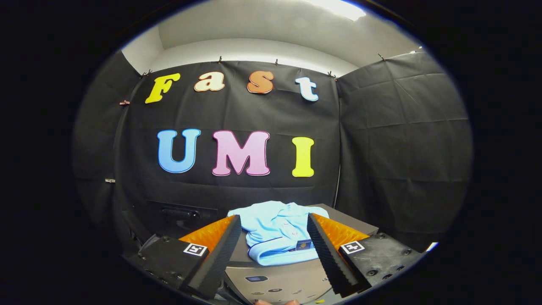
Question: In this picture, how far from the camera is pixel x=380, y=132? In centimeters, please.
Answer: ~67.1 centimeters

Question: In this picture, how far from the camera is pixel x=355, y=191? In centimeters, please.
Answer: ~80.9 centimeters

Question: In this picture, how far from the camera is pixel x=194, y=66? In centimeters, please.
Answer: ~73.5 centimeters

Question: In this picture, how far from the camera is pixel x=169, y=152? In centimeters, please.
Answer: ~65.1 centimeters

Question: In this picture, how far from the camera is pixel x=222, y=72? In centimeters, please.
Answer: ~79.9 centimeters

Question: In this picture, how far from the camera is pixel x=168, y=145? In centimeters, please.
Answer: ~65.4 centimeters

